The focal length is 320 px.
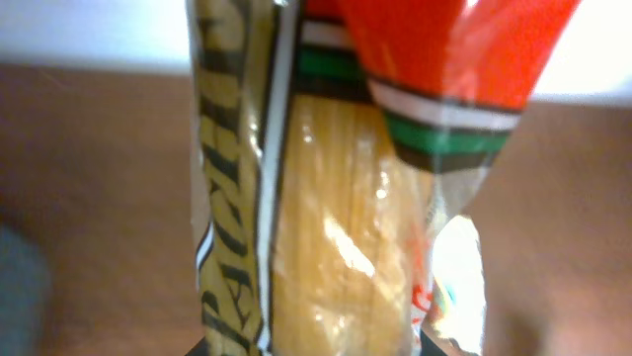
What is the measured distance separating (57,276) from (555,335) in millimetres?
781

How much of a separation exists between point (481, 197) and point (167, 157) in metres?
0.589

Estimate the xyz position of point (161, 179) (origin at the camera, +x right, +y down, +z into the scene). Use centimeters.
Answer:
(-25.0, 0.1, 51.4)

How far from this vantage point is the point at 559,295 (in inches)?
22.83

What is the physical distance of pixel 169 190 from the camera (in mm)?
509

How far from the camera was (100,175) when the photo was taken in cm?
49.5

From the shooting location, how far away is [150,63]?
53.2cm

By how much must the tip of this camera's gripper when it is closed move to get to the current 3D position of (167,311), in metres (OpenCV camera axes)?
(-0.205, 0.150, 0.343)

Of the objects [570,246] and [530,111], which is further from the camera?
[530,111]

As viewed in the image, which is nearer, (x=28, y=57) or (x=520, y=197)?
(x=28, y=57)

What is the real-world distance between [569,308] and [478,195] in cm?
24.9

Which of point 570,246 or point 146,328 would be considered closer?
point 146,328

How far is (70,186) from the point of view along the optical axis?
1.574 ft

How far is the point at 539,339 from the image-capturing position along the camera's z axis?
53.5cm

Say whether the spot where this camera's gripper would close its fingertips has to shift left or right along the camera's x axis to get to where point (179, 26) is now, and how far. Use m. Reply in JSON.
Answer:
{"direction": "left", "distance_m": 0.202}

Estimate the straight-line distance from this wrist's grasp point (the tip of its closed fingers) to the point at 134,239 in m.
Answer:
0.462

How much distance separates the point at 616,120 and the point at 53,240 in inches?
48.24

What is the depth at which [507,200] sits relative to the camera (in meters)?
0.646

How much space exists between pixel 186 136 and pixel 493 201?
0.596 metres

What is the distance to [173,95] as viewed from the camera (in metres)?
0.581

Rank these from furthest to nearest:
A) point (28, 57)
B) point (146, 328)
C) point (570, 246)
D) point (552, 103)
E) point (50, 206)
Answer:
point (552, 103) > point (570, 246) > point (28, 57) > point (50, 206) > point (146, 328)

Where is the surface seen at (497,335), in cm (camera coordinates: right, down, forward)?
(29.6, 25.8, 52.3)

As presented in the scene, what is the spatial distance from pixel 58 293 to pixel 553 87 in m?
0.942

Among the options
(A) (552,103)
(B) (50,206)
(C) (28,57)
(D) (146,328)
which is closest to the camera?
(D) (146,328)

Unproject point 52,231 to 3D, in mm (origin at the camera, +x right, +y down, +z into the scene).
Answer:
(-374, 75, 449)

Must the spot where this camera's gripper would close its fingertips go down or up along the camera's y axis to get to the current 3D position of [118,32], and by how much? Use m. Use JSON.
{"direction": "up", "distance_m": 0.250}

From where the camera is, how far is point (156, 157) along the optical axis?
1.728 ft
